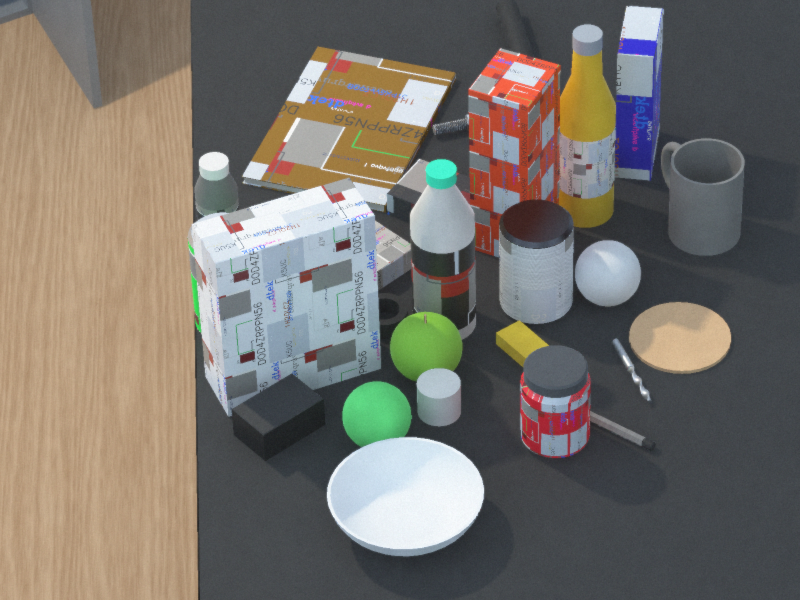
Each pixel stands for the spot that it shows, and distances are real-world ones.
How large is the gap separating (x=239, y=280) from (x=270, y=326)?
75 mm

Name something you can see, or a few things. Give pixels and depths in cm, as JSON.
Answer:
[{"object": "coaster", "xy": [680, 337], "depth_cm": 325.9}, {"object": "cylinder", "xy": [439, 397], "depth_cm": 315.5}]

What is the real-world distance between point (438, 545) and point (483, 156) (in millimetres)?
462

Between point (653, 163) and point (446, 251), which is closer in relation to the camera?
point (446, 251)

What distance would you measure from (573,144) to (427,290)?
0.766 ft

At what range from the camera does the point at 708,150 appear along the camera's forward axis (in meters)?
3.35

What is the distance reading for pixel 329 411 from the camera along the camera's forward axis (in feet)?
10.49

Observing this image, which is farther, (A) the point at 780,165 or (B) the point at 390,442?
(A) the point at 780,165

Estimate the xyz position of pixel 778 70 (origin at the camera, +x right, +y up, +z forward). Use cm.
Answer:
(41.7, 25.3, 358.3)

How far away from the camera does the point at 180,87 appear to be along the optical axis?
4.92 m

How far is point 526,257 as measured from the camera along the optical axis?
322.1 centimetres

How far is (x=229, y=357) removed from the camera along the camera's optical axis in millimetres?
3146

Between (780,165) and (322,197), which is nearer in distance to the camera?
(322,197)

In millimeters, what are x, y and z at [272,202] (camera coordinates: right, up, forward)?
(-122, 94, 3125)

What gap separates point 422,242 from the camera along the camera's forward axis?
10.456 feet

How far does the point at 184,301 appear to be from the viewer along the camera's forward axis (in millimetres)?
4558

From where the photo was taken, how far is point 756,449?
3143 millimetres

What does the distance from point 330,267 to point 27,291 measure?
152.7 cm
